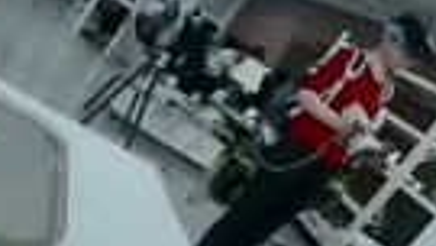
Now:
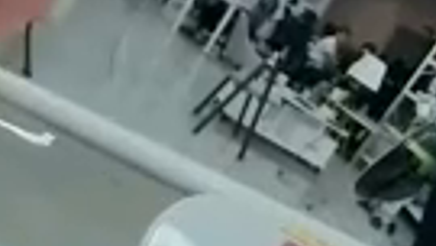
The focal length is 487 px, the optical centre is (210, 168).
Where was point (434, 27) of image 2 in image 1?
[325, 42]
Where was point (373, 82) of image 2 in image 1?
[253, 84]
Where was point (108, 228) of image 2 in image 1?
out of view
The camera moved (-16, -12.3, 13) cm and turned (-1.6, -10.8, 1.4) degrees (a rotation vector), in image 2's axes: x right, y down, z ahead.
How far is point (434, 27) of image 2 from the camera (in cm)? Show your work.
Match in image 1: (325, 42)
Lens distortion: too large to triangulate
Depth ≈ 495.5 cm
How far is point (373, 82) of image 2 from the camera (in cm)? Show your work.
Match in image 1: (253, 84)
Lens distortion: too large to triangulate
Depth ≈ 292.7 cm
